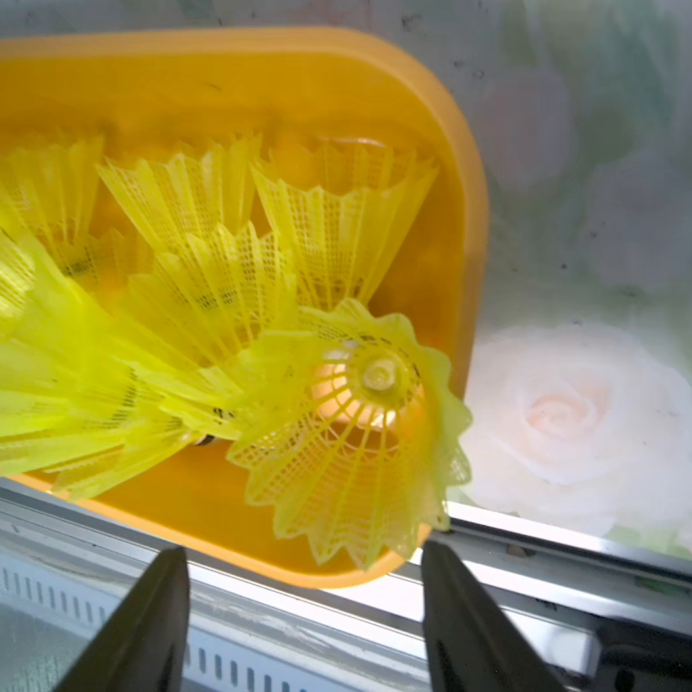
Measured sideways from the fingers, the position of the neon yellow-green plastic shuttlecock at (349, 420) is 20 mm to the right.
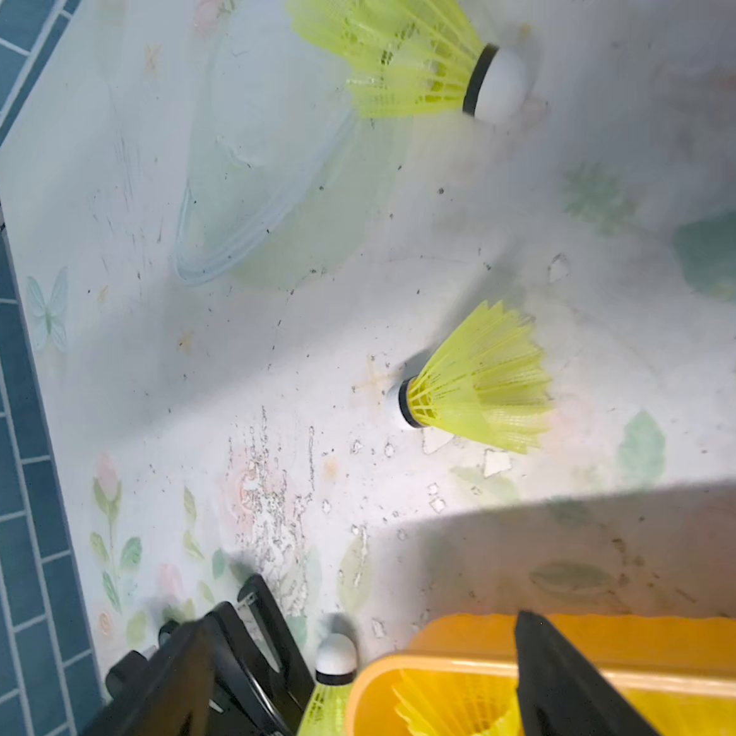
Measured sideways from the fingers, the position of the neon yellow-green plastic shuttlecock at (322, 727) is 18 mm to the left.
